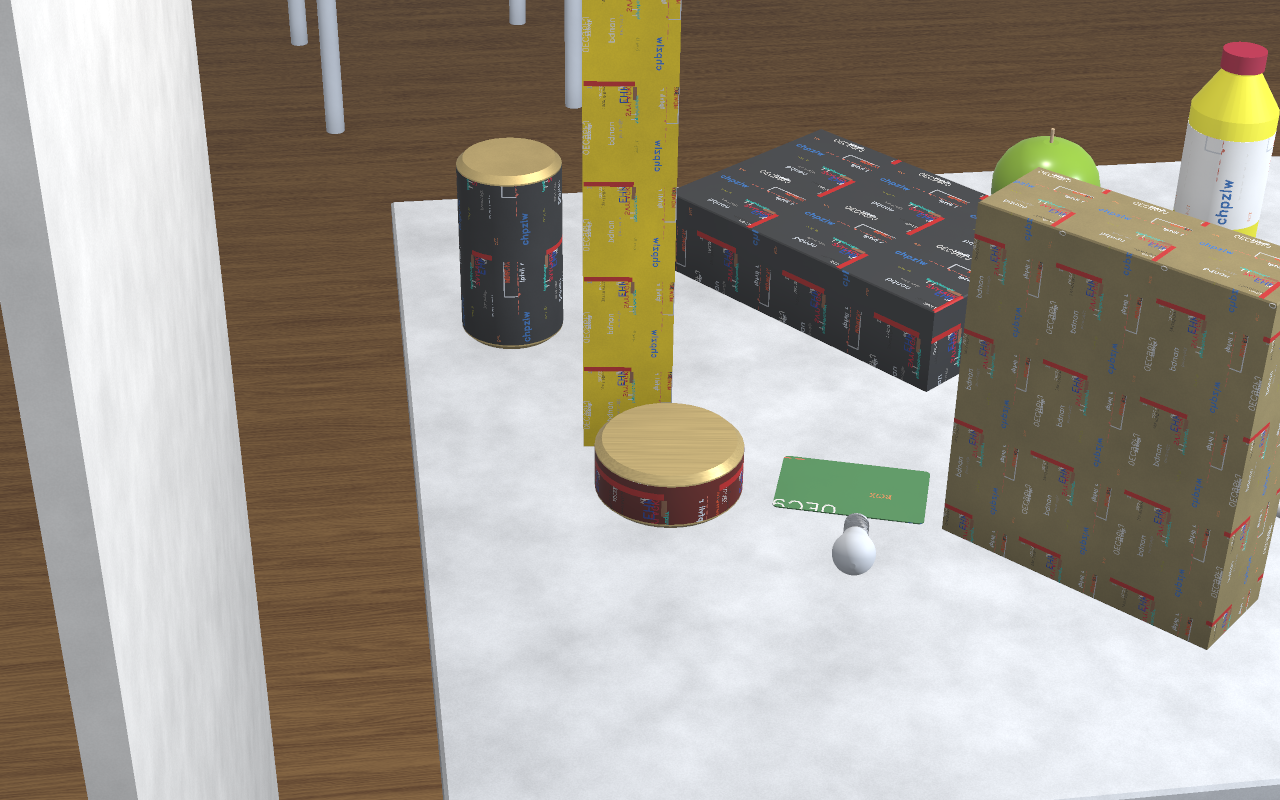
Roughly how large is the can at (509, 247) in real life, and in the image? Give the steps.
Physical span ≈ 13.3 cm
Endpoints: (508, 138), (511, 348)
Apparent span = √((511 - 508)² + (348 - 138)²) = 210 px
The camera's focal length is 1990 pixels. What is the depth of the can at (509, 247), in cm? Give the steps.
Distance from the camera = focal length · physical span / apparent span = 1990 · 13.3 / 210 = 126.0 cm
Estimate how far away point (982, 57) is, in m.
3.351
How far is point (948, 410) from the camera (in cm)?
122.1
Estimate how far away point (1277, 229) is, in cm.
144.1
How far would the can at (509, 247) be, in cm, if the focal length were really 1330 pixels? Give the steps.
Distance from the camera = focal length · physical span / apparent span = 1330 · 13.3 / 210 = 84.2 cm
